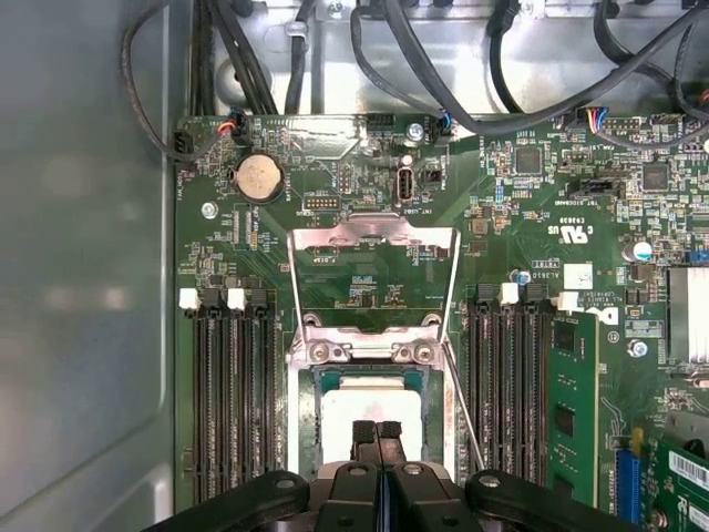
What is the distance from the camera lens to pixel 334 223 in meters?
0.20

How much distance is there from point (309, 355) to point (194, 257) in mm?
69

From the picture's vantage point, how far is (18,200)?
0.11 metres

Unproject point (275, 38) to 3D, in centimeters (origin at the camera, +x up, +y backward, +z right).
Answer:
(11.8, -22.1, -3.9)

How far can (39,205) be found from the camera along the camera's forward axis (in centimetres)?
12.0

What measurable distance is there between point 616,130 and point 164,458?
0.25m

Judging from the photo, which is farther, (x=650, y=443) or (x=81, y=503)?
(x=650, y=443)

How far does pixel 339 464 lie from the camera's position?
11.7cm

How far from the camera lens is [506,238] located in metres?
0.20

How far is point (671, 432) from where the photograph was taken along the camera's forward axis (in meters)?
0.17

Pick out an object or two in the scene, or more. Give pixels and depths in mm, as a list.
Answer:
- chip [340, 417]: 190 mm
- socket [296, 382]: 198 mm

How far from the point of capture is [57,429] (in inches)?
5.01

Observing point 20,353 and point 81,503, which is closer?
point 20,353

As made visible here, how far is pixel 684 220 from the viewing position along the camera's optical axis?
19.8cm

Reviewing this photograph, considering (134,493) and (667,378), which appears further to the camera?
(667,378)

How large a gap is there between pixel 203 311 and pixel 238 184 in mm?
59

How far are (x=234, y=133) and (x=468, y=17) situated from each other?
128 millimetres

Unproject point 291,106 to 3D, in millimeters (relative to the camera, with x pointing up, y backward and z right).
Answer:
(80, -215, -29)
